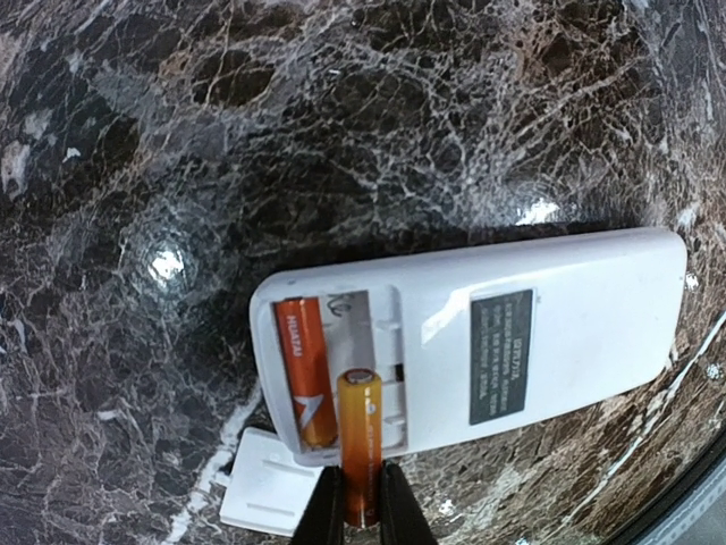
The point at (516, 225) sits 4.0 inches from the camera.
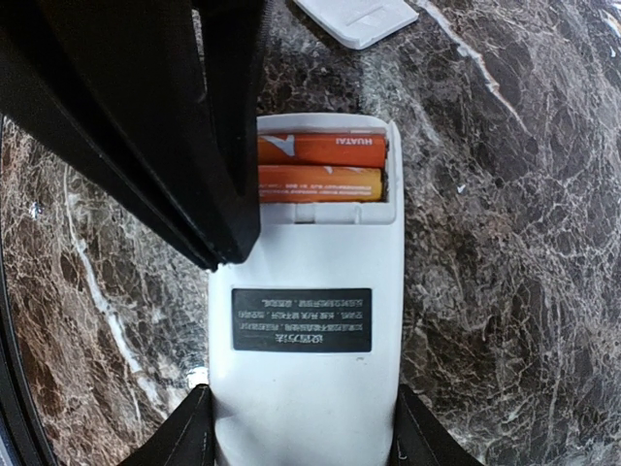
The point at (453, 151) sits 3.9 inches from the camera.
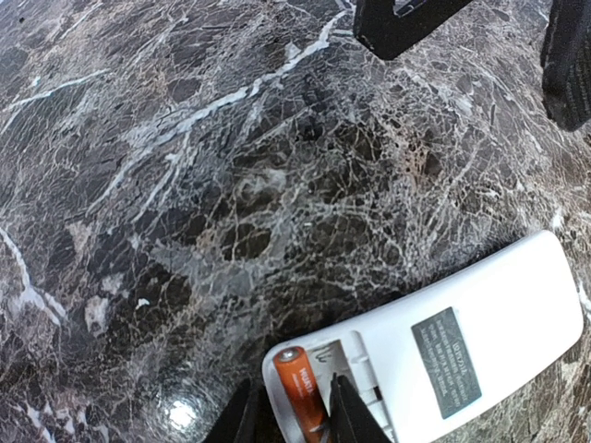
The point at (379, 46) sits 3.3 inches from the camera.
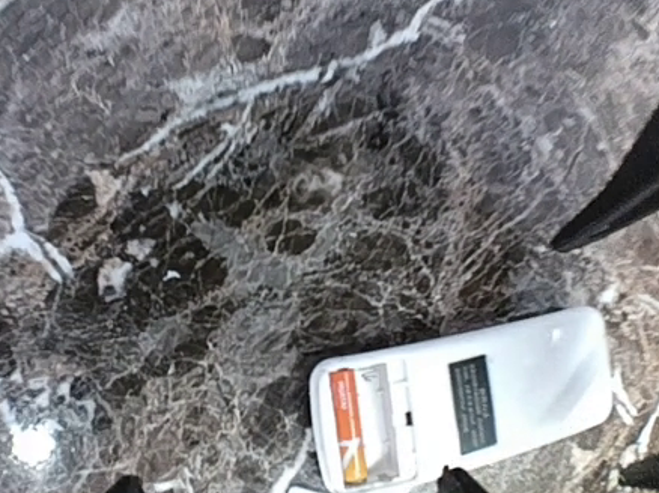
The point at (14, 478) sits 6.3 inches from the camera.
